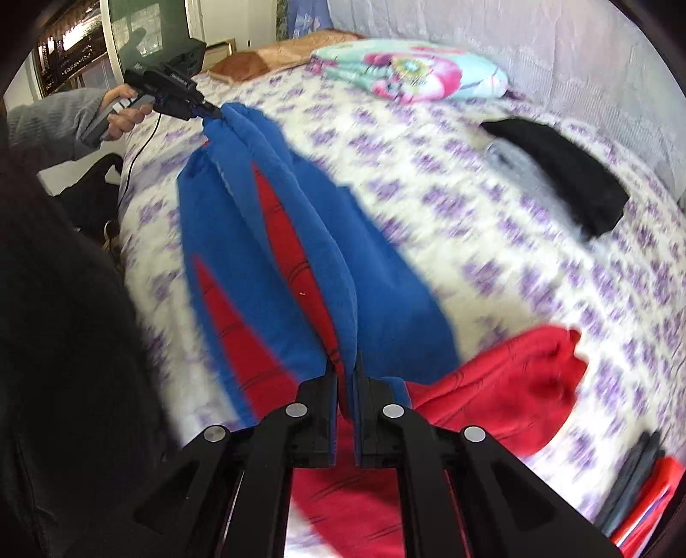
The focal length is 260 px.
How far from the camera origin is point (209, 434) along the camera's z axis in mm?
62

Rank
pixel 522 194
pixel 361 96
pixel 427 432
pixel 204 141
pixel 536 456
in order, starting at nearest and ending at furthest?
pixel 427 432
pixel 536 456
pixel 522 194
pixel 204 141
pixel 361 96

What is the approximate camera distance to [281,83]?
517 millimetres

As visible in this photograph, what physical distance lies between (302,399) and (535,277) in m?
0.29

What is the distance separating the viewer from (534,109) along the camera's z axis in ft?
1.36

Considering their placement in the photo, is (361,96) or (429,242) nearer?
(429,242)

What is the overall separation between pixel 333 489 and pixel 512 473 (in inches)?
4.89

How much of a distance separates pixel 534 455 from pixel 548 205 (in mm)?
348

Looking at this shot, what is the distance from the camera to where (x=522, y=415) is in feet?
0.51

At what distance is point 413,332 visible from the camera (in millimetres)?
188

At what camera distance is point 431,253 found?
253mm

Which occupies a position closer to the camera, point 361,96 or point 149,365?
point 149,365

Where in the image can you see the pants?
[275,240]

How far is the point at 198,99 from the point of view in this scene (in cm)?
24.4

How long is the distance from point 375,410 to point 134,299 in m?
0.28

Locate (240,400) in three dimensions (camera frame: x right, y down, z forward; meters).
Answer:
(-0.076, 0.079, 0.170)

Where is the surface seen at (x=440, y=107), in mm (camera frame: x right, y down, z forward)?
(216, -414, 460)

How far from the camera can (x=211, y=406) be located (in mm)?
168
